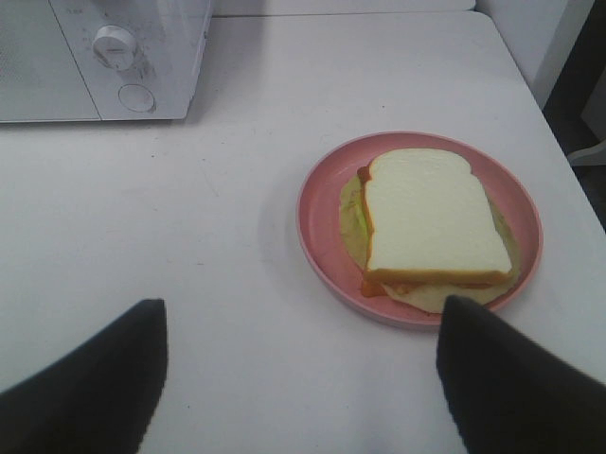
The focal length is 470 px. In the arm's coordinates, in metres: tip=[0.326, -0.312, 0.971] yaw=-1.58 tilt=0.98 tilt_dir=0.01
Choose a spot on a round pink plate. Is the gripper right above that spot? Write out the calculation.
Round pink plate: pixel (320, 188)
Going straight down, the gripper lands: below the picture
Gap right in the picture: about 0.019 m
Gap up in the picture: about 0.225 m
Picture right, in the arm's axes = (cos(yaw), sin(yaw)) = (cos(-1.58), sin(-1.58)) = (-0.009, -1.000)
Picture up, in the arm's axes = (-sin(yaw), cos(yaw)) = (1.000, -0.009)
Move = gap right * picture right + gap up * picture up = 0.019 * (-0.009, -1.000) + 0.225 * (1.000, -0.009) = (0.225, -0.021) m
Target = tip + move = (0.326, -0.312) + (0.225, -0.021) = (0.551, -0.333) m
Length of the move = sqrt(0.225^2 + (-0.021)^2) = 0.226 m
Lined up (within 0.02 m)? 0.226 >= 0.02, so no
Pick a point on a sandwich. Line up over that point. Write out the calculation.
Sandwich: pixel (431, 218)
Going straight down, the gripper lands: below the picture
Gap right in the picture: about 0.102 m
Gap up in the picture: about 0.162 m
Picture right, in the arm's axes = (cos(yaw), sin(yaw)) = (cos(-1.58), sin(-1.58)) = (-0.009, -1.000)
Picture up, in the arm's axes = (-sin(yaw), cos(yaw)) = (1.000, -0.009)
Move = gap right * picture right + gap up * picture up = 0.102 * (-0.009, -1.000) + 0.162 * (1.000, -0.009) = (0.161, -0.103) m
Target = tip + move = (0.326, -0.312) + (0.161, -0.103) = (0.487, -0.415) m
Length of the move = sqrt(0.161^2 + (-0.103)^2) = 0.191 m
Lined up before the move (within 0.02 m)? 0.191 >= 0.02, so no
